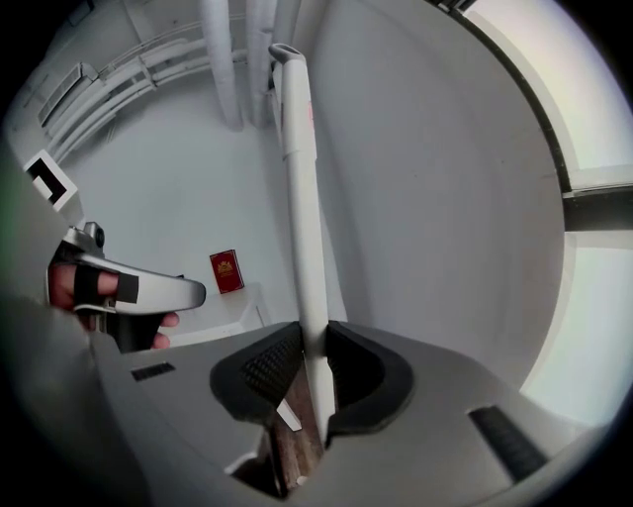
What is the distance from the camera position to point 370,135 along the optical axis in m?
0.409

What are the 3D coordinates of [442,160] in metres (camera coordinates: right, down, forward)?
(0.268, -0.195, 0.237)

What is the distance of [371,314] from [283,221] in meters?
0.815

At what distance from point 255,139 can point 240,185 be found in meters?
0.412

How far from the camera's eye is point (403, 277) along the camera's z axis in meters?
0.474

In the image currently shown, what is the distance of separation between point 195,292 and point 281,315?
3.402ft

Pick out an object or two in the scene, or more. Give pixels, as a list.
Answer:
- white pipe (215, 69)

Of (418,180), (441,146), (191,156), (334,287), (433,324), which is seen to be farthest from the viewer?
(191,156)

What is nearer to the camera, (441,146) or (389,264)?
(441,146)

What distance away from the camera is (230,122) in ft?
2.759

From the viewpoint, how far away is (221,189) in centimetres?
91.2

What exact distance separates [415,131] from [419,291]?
44.7 cm

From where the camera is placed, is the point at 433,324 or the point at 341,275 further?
the point at 341,275

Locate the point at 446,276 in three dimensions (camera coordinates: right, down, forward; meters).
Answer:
(0.324, 0.064, 0.306)

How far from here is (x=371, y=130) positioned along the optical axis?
397 mm

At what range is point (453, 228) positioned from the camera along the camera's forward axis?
0.264m

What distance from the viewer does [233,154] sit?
924 mm

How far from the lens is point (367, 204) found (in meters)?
0.565
